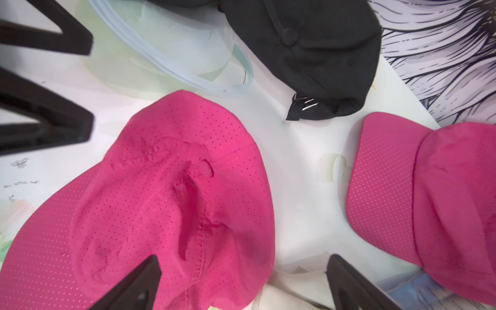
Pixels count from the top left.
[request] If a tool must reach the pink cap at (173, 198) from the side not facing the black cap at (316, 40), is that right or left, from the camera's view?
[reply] left
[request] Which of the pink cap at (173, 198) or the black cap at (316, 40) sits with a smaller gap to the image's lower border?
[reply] the pink cap
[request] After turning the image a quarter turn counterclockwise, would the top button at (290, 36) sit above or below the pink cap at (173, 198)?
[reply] above
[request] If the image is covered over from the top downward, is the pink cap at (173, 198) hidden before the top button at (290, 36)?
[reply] no
